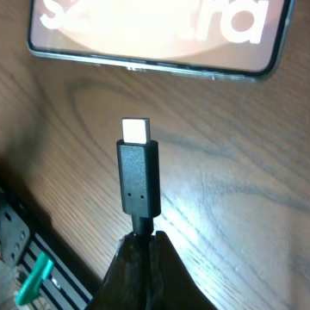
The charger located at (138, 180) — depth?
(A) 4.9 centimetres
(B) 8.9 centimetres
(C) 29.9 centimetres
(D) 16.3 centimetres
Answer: B
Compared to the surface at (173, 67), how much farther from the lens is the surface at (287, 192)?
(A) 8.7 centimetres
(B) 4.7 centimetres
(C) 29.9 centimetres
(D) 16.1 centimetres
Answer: D
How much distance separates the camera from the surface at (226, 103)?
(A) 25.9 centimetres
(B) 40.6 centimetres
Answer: A
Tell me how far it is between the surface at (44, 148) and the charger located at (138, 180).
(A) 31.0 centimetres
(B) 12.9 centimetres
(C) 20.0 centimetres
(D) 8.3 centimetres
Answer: A
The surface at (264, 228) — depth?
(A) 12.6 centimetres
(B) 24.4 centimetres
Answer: B
